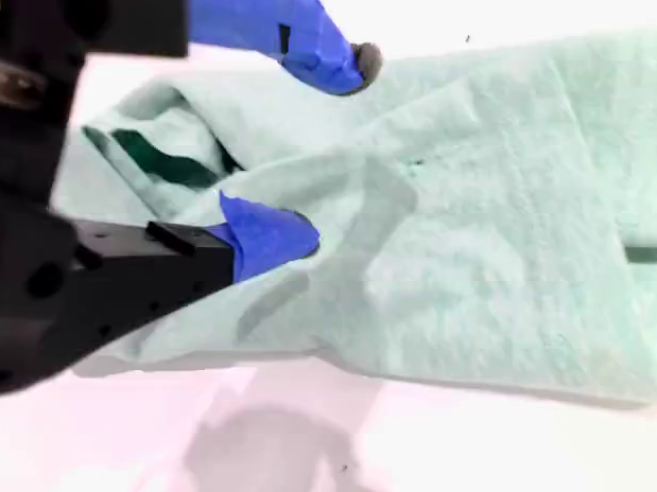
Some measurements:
Looking at this photo, what's the depth of point (266, 427), in millimetres?
170

what is distance of point (431, 478) to the camera
[millimetres]
136

What's the distance from my viewpoint to point (229, 473), in millimetres?
171

